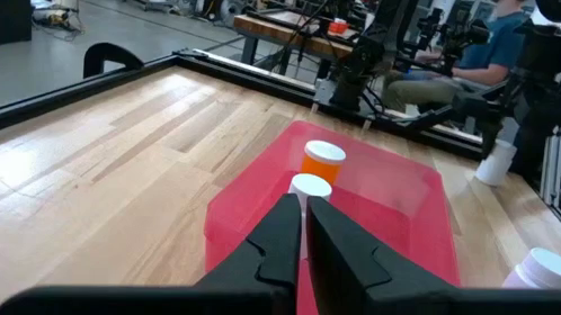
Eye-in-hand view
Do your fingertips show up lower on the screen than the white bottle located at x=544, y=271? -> no
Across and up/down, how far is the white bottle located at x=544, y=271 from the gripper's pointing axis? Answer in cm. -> right by 21.2 centimetres; down by 13.8 centimetres
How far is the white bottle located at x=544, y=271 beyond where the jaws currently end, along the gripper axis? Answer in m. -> approximately 0.150 metres
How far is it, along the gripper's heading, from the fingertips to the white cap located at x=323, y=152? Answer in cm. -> approximately 27.1 centimetres
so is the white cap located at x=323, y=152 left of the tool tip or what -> no
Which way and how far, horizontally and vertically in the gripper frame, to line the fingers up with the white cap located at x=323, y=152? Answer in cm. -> right by 4.3 centimetres; down by 7.8 centimetres
